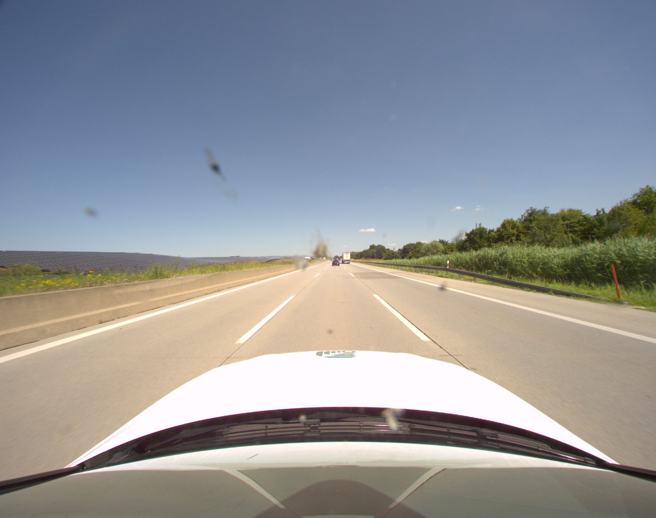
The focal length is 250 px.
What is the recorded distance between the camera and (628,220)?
79.6 feet

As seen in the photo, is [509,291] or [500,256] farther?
[500,256]

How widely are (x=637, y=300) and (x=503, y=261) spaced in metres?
11.1

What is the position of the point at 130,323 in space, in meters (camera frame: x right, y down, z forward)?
(-5.04, 1.63, 6.12)

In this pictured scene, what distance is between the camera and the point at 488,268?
66.4ft

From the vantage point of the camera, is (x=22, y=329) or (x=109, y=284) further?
(x=109, y=284)

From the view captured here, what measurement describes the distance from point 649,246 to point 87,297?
19.7 m

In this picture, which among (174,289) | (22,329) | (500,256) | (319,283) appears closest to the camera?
(22,329)

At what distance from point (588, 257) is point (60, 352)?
64.1ft

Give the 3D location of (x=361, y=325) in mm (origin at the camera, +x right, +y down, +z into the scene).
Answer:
(670, 1545, 5644)

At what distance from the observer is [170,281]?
9184 mm

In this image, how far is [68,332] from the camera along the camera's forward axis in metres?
5.38

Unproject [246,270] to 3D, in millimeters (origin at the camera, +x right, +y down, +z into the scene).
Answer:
(-5976, 852, 17008)

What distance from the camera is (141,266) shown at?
10134mm

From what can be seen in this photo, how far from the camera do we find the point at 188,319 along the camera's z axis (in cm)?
644

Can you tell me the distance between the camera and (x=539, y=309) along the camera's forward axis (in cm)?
713

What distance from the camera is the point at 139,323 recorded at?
20.2 ft

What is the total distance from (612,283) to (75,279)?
1886 centimetres

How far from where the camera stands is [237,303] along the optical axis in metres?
8.90

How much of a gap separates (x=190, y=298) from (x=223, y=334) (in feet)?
20.1

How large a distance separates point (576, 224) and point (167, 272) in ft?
168

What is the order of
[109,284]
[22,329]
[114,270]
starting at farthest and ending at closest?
[114,270], [109,284], [22,329]

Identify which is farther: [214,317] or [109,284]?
[109,284]
